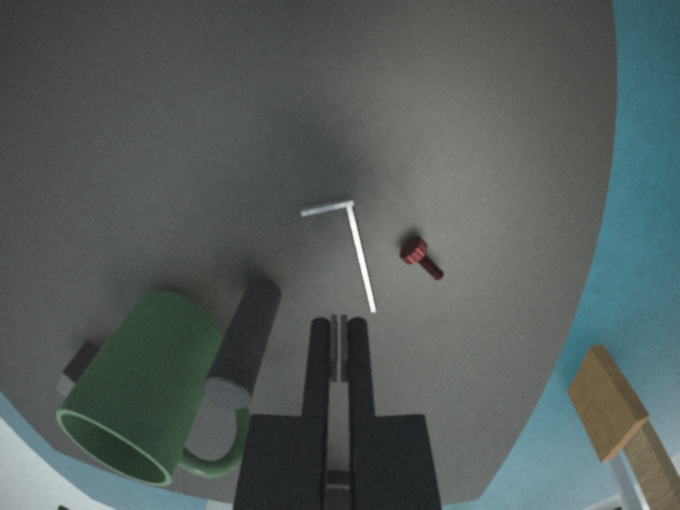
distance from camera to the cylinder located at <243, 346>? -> ~12.9cm
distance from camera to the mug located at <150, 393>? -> ~12.6cm
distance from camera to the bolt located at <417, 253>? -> ~15.0cm
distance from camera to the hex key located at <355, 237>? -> ~15.9cm
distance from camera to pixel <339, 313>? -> ~18.6cm
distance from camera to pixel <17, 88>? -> ~11.8cm
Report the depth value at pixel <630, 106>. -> ~62.1cm
